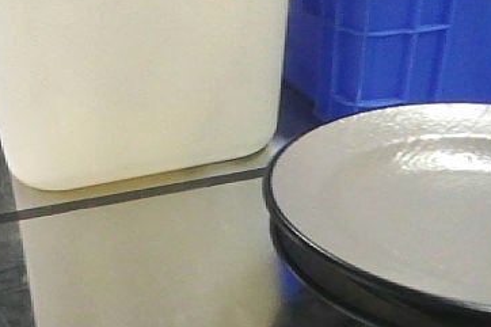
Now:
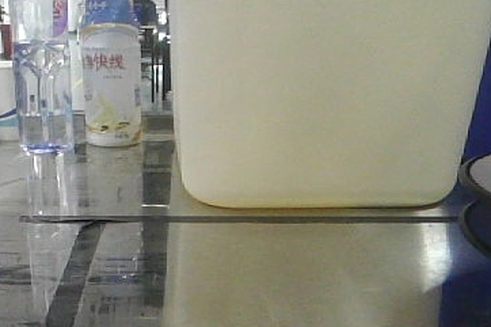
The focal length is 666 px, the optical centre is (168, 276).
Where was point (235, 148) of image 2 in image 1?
[53, 134]
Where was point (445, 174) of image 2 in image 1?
[264, 123]
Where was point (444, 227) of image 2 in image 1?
hidden
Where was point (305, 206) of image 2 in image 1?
[137, 177]
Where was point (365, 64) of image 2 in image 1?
[168, 34]
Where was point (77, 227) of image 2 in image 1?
out of view
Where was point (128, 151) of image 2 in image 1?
out of view
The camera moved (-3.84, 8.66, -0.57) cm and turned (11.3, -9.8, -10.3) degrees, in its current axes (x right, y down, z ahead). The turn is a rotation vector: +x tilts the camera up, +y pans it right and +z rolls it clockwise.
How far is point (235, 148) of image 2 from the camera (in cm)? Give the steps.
In image 1: (53, 134)
Lens distortion: small
Corrected for the turn = (53, 134) rotated by (-11.3, 9.8, 10.3) degrees = (184, 260)
Disparity in y = 260 - 148 = 112 px
Pixels from centre = 260 - 276 = -16 px
Depth = (focal length * move down - pixels from centre * move ahead) / disparity = (666 * 8.66 - (-16) * (-0.57)) / 112 = (5767.56 - 9.12) / 112 = 5758.44 / 112 = 51.4 cm
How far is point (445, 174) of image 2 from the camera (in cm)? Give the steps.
In image 1: (264, 123)
Lens distortion: small
Corrected for the turn = (264, 123) rotated by (-11.3, 9.8, 10.3) degrees = (395, 283)
Disparity in y = 283 - 174 = 109 px
Pixels from centre = 283 - 276 = 7 px
Depth = (focal length * move down - pixels from centre * move ahead) / disparity = (666 * 8.66 - 7 * (-0.57)) / 109 = (5767.56 - (-3.99)) / 109 = 5771.55 / 109 = 53.0 cm
